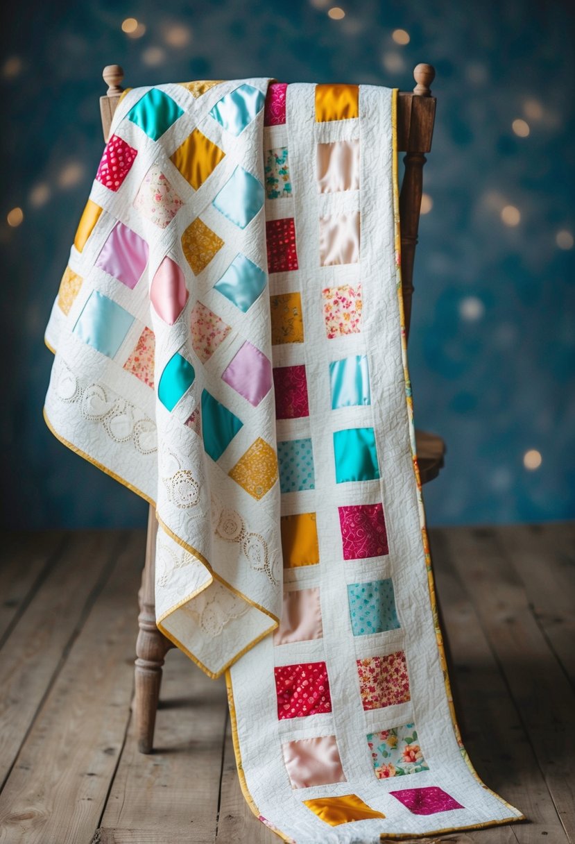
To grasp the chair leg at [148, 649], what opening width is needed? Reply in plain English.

Looks like 0.05 metres.

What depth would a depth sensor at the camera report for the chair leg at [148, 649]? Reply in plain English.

It's roughly 1.86 metres from the lens.

